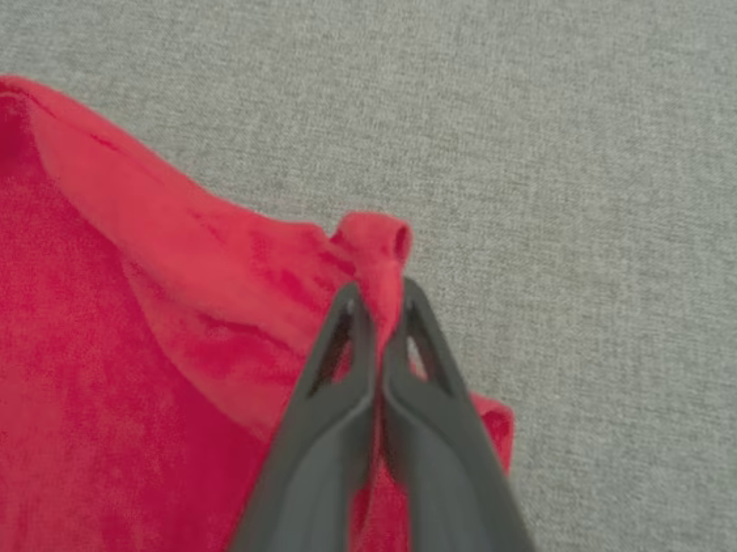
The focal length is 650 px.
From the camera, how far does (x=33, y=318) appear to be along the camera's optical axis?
0.15m

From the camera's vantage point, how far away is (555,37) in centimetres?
21.4

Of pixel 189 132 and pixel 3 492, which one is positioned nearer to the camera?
pixel 3 492

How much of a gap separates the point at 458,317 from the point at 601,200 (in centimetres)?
5.8

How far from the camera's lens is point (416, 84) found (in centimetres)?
19.8

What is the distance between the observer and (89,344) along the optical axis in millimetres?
149

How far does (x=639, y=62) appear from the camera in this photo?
21.3cm

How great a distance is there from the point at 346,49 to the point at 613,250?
0.10 meters

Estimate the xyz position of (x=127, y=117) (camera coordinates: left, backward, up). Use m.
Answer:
(0.069, -0.182, 0.046)

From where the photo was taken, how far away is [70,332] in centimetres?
15.0

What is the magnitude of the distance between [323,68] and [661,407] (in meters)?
0.13

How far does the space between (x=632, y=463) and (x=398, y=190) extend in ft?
0.30

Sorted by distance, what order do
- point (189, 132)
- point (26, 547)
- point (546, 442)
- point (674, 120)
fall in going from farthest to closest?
point (674, 120)
point (189, 132)
point (546, 442)
point (26, 547)

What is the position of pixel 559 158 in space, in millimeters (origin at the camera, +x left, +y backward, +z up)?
(-57, -191, 35)

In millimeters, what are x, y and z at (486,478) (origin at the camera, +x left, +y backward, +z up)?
(-12, -69, -21)

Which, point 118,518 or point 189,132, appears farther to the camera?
point 189,132

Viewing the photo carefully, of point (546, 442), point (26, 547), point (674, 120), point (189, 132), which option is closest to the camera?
point (26, 547)

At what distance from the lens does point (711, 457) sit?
0.524 ft

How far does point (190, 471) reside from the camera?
14.1cm

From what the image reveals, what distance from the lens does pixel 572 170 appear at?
7.49 inches

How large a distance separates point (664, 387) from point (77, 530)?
0.14 m

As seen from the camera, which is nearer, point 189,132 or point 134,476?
point 134,476

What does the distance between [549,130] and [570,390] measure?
0.08 m
